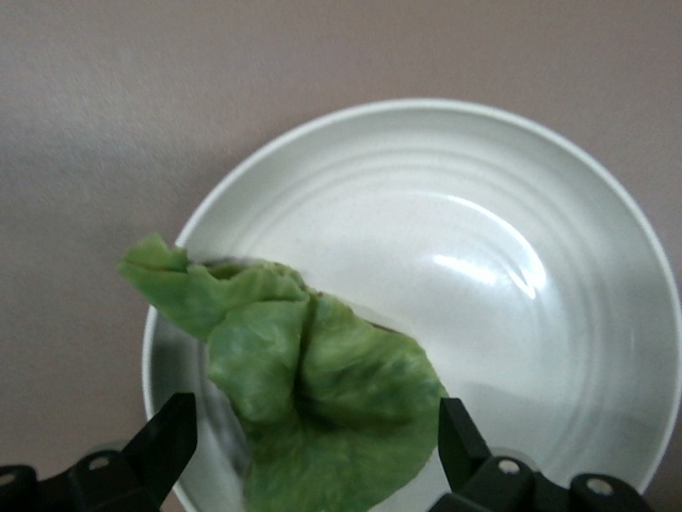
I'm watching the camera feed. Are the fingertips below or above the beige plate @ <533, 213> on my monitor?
The fingertips appear below the beige plate @ <533, 213> in the picture.

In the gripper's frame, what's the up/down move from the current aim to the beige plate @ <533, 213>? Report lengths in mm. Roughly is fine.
On the wrist cam picture, the beige plate @ <533, 213> is away from where the fingers aim, vertically, by 80 mm up.

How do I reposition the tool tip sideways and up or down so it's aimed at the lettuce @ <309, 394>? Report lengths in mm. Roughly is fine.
Before approaching the lettuce @ <309, 394>, the arm must first move 3 mm to the left and 13 mm up.

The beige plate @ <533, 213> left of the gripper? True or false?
False

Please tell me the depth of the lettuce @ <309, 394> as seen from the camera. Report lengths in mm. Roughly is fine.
From the viewpoint of this photo, the lettuce @ <309, 394> is 155 mm away.

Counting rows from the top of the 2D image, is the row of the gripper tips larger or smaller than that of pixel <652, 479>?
The row number is smaller for the gripper tips.

